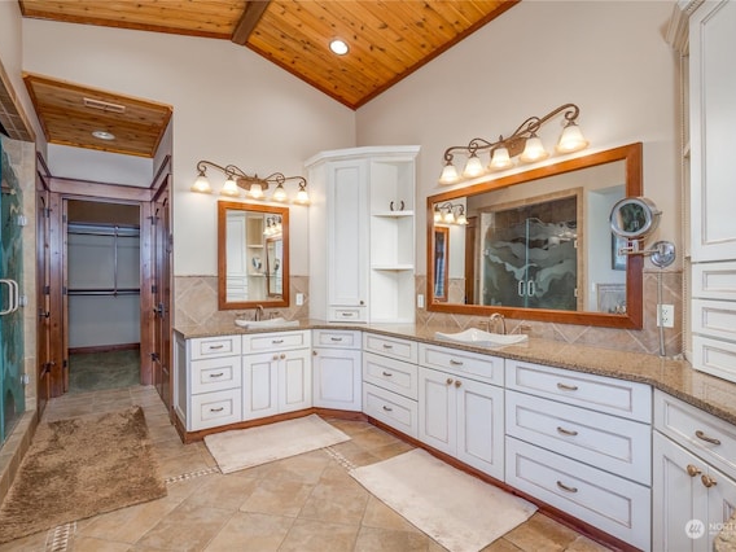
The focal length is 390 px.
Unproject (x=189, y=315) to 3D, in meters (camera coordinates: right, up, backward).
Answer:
(-1.58, -0.35, -3.48)

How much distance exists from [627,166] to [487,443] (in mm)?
1824

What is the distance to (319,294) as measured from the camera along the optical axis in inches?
155

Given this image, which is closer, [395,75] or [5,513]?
[5,513]

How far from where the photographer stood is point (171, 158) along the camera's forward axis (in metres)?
3.45

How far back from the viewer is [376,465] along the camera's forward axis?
8.68ft

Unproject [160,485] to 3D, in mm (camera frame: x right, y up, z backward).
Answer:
(-1286, -1293, -2416)

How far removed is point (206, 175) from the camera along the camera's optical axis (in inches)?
140

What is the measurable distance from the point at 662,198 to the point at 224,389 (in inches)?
128

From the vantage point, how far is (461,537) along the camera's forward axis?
192 cm

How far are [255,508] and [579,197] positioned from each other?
2707 mm

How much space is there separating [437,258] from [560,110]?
1.48 meters

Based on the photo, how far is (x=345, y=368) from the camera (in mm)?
3488

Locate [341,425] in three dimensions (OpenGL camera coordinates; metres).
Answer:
(-0.23, -1.29, -3.37)

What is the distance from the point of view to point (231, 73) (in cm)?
375

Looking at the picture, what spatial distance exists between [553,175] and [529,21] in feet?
3.81

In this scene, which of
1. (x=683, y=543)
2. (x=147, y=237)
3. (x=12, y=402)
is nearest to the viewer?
(x=683, y=543)

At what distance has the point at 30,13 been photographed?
117 inches

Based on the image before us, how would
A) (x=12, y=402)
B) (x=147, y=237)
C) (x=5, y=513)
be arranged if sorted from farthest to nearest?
(x=147, y=237), (x=12, y=402), (x=5, y=513)

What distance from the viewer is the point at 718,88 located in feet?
5.17

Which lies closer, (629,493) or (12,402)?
(629,493)

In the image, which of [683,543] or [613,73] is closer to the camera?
[683,543]

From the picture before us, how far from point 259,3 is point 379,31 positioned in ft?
3.32
